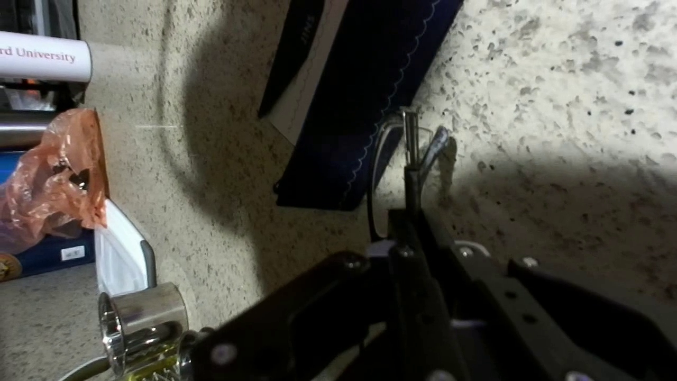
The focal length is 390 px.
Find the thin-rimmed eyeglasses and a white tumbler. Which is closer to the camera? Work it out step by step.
Thin-rimmed eyeglasses: at (371, 184), depth ≈ 24.3 cm
White tumbler: at (42, 58), depth ≈ 64.6 cm
Comparison: 24.3 < 64.6
Closer: thin-rimmed eyeglasses
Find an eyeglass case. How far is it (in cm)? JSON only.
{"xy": [365, 100], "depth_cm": 21.1}
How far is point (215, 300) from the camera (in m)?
0.460
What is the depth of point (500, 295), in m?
0.097
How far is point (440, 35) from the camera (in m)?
0.203
